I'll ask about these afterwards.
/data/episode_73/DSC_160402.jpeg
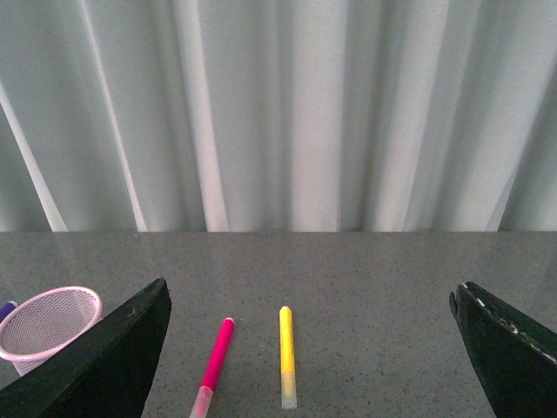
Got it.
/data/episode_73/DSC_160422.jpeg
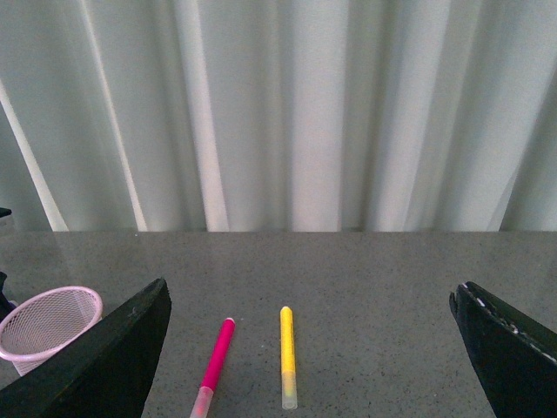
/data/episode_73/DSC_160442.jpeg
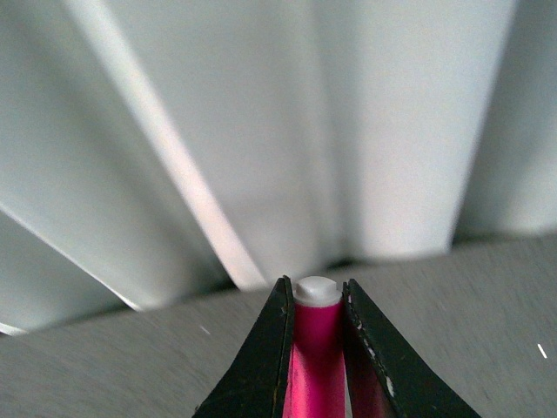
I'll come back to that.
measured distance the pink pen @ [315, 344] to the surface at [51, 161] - 0.248 m.
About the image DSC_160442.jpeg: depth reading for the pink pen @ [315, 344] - 0.087 m.
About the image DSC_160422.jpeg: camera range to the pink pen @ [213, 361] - 0.389 m.
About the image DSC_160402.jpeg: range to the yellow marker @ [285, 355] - 0.394 m.
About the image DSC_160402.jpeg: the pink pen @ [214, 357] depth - 0.394 m.
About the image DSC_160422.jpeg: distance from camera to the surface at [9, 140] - 0.587 m.
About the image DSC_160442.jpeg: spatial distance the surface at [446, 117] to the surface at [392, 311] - 0.196 m.
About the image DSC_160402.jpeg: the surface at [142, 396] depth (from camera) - 0.085 m.
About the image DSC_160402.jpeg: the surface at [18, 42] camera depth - 0.498 m.
